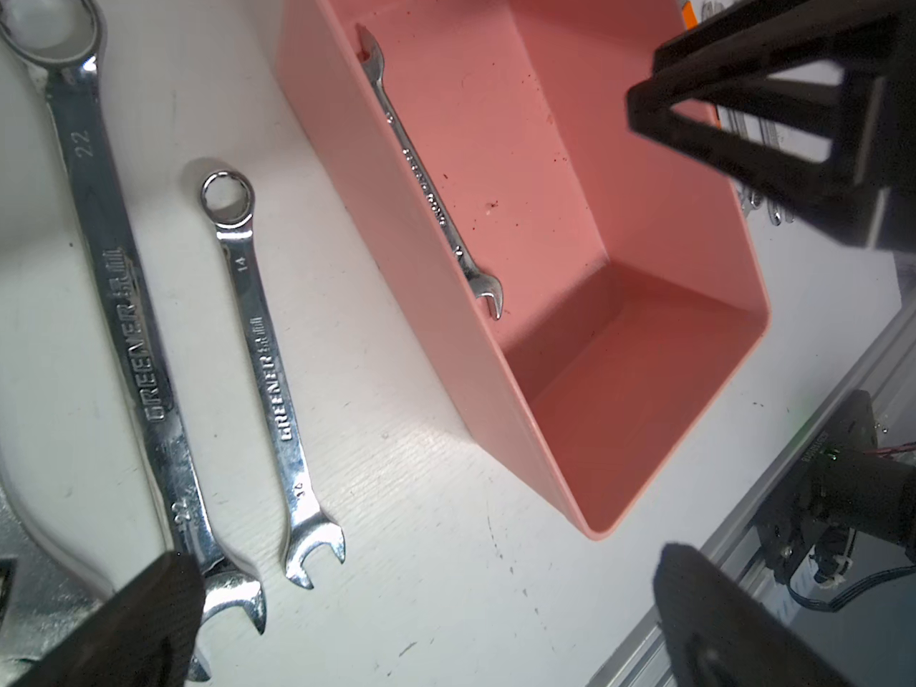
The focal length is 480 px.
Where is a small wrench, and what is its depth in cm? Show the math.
Position in the image: (314, 531)
Edges: (227, 169), (313, 549)
Apparent size = sqrt((313 - 227)**2 + (549 - 169)**2) = 390 px
Physical size ~ 16.0 cm
Distance from the camera = focal length * physical size / apparent size = 480 * 16.0 / 390 = 19.7 cm
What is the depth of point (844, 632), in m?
0.473
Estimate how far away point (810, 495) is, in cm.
42.0
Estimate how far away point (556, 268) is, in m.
0.287
